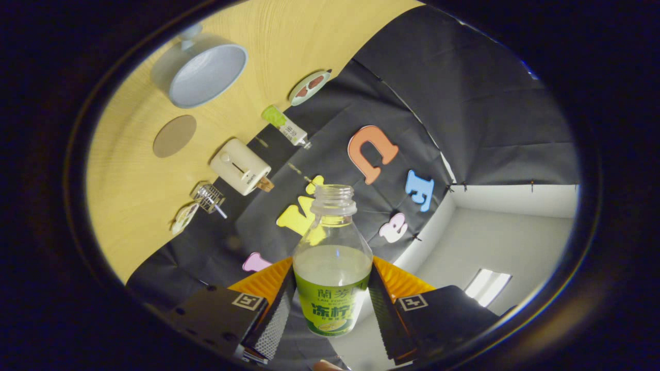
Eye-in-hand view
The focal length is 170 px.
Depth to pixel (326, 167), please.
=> 82.9 cm.
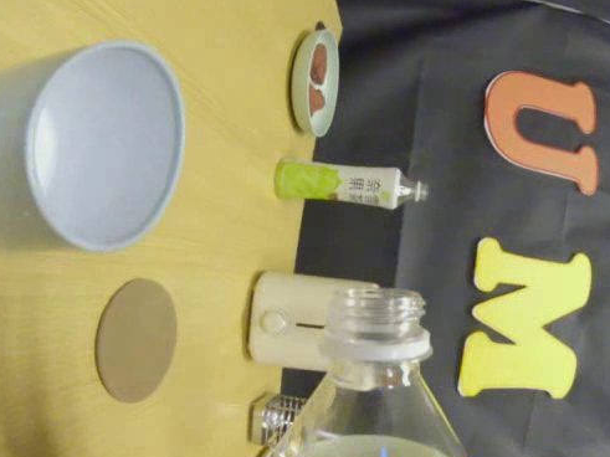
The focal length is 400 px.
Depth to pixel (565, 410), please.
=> 65.5 cm.
